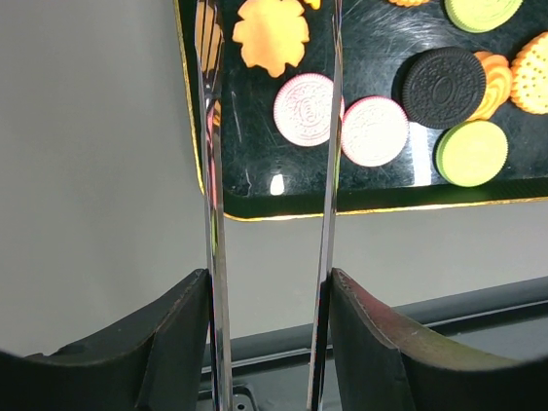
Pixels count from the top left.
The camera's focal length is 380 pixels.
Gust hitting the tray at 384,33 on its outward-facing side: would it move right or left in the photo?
left
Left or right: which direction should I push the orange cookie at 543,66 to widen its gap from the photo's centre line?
right
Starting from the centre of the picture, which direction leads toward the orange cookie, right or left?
right
